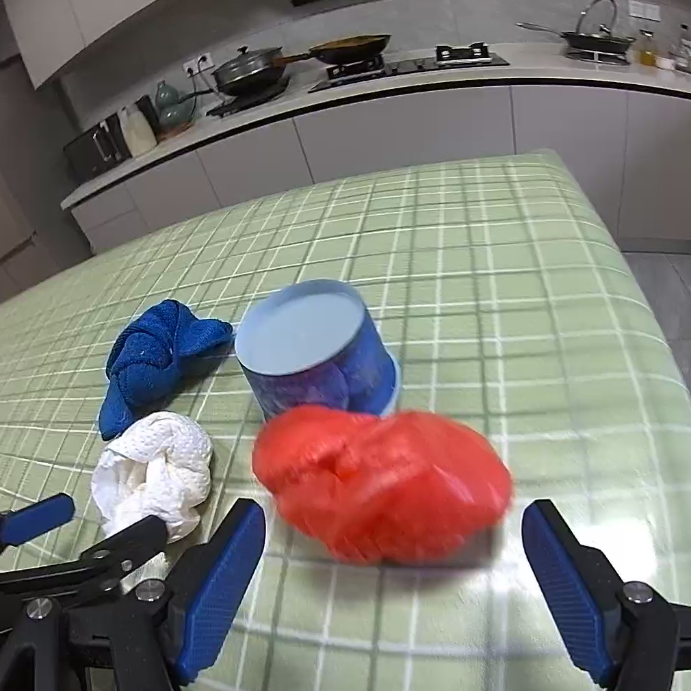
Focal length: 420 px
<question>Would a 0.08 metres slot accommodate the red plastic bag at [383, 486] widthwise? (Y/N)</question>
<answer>Y</answer>
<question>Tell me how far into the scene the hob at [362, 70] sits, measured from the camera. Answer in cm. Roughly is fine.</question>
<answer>Roughly 129 centimetres</answer>
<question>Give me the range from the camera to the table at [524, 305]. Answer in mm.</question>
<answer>Roughly 251 millimetres</answer>
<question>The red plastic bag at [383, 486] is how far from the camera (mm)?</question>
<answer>Roughly 127 millimetres</answer>
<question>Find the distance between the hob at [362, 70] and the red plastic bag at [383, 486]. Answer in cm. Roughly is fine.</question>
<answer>Roughly 174 centimetres</answer>
